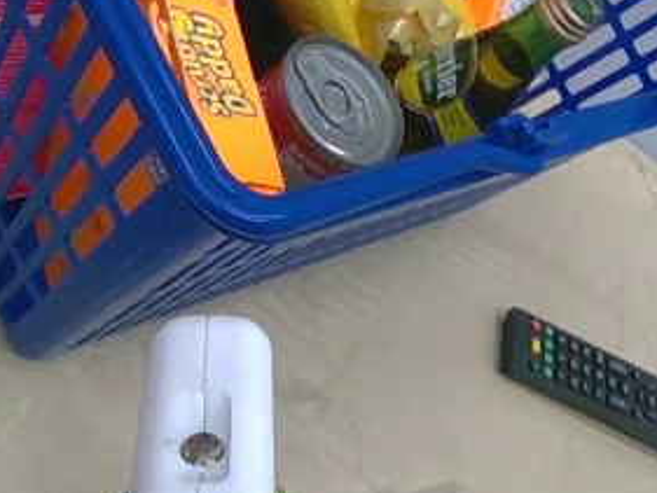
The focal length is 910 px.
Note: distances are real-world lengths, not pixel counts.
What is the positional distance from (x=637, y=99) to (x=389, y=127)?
11.0cm

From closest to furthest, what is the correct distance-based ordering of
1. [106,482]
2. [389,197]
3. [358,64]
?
[389,197], [106,482], [358,64]

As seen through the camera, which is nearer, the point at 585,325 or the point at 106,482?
the point at 106,482

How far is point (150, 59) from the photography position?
22.3 centimetres

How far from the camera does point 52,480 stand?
0.370m

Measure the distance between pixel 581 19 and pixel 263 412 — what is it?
0.332 meters

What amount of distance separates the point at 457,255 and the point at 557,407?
11.7 cm

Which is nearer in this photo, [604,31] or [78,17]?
[78,17]

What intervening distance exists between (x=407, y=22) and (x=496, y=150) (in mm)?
194

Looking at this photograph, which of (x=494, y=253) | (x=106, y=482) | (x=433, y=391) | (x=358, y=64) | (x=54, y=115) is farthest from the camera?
(x=494, y=253)

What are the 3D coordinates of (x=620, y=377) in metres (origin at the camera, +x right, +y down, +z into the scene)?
(0.191, 0.087, 0.605)

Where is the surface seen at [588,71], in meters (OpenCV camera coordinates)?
(0.146, -0.097, 0.543)

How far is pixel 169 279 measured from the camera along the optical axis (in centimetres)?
31.4

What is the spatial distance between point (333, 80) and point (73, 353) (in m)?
0.171

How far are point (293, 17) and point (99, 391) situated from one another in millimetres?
197

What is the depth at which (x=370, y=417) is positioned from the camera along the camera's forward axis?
491 mm

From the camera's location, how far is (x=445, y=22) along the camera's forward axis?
0.468 meters

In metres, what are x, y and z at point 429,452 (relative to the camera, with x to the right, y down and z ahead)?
(0.056, 0.115, 0.506)

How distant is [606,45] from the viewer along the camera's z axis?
53.3 centimetres

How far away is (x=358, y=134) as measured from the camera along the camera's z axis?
0.422 meters

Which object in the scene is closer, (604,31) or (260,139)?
(260,139)

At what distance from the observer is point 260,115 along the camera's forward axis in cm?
33.5

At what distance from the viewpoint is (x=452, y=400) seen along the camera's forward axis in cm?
53.3
